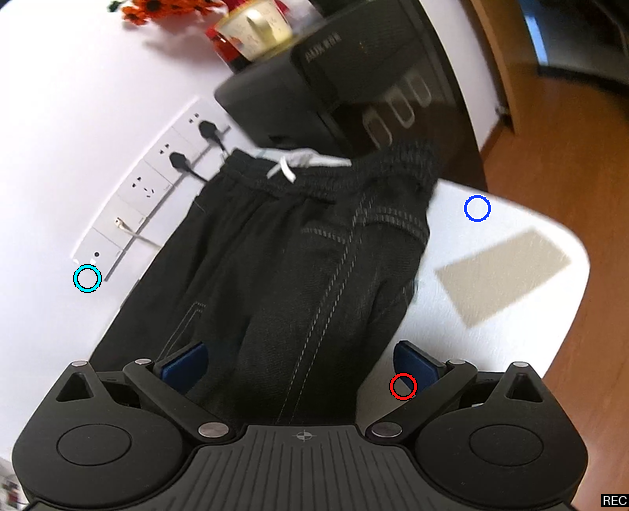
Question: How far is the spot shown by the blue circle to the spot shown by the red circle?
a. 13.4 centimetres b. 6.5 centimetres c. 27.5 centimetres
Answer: a

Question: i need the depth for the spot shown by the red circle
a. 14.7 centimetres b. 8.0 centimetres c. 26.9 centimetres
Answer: a

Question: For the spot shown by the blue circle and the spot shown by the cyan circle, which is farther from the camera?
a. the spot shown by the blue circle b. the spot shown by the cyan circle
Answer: b

